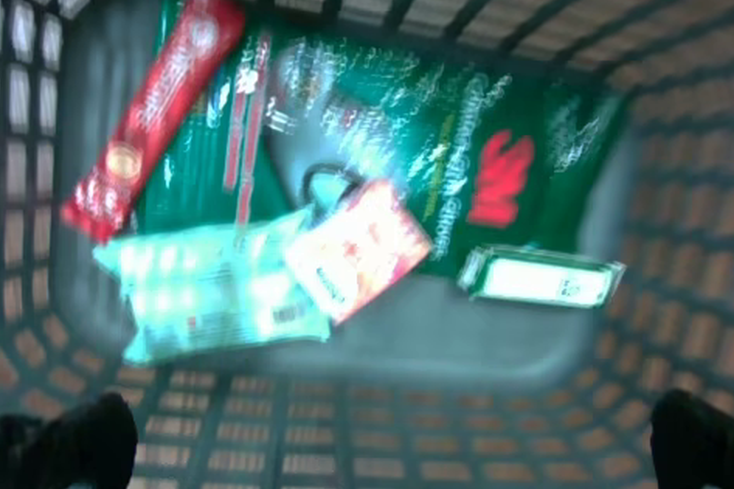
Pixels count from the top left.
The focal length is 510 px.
**Is pulling the green packet at (515, 273) to the right in the photo a way to move it away from the red sachet at (205, 36)?
Options: no | yes**
yes

**Would a hand coming straight in from the left edge of the frame pass the red sachet at (205, 36)'s horizontal position before reaching the green packet at (515, 273)'s?
Options: yes | no**
yes

